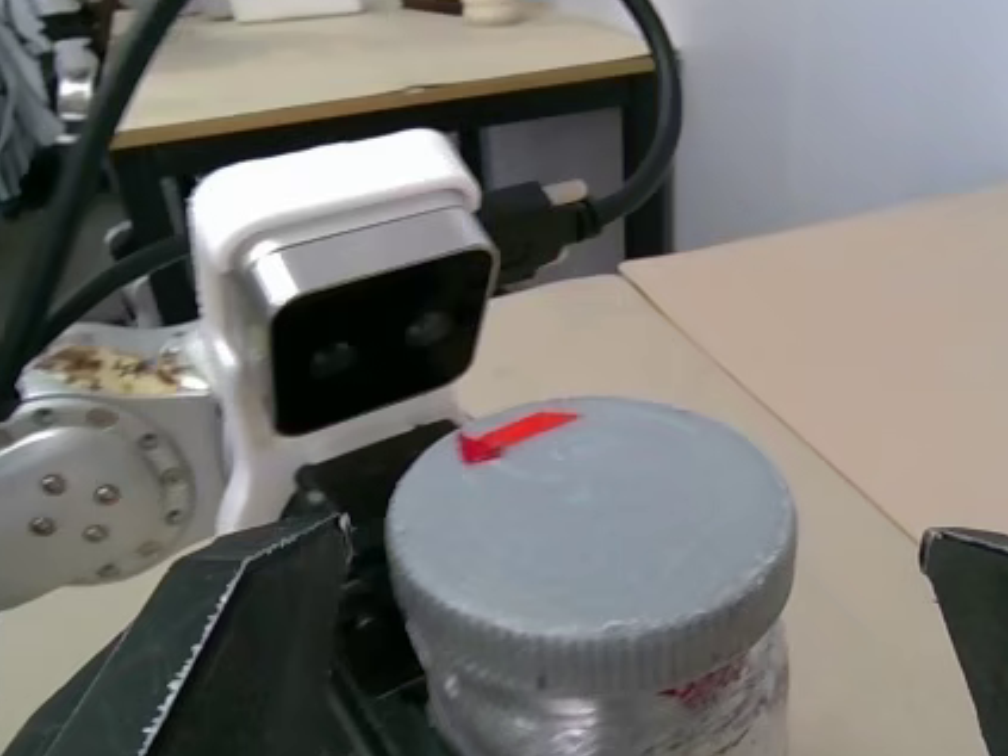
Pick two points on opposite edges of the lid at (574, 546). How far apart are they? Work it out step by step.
Physical span ≈ 5.3 cm
Endpoints: (389, 546), (794, 546)
Apparent span = 794 - 389 = 405 px
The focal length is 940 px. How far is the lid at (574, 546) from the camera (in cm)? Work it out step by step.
Depth = focal length * physical span / apparent span = 940 * 5.3 / 405 = 12.3 cm
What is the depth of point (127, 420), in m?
0.23
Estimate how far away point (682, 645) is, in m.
0.11
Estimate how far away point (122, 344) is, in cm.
24.2
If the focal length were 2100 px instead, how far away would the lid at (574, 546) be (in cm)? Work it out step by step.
Depth = focal length * physical span / apparent span = 2100 * 5.3 / 405 = 27.5 cm
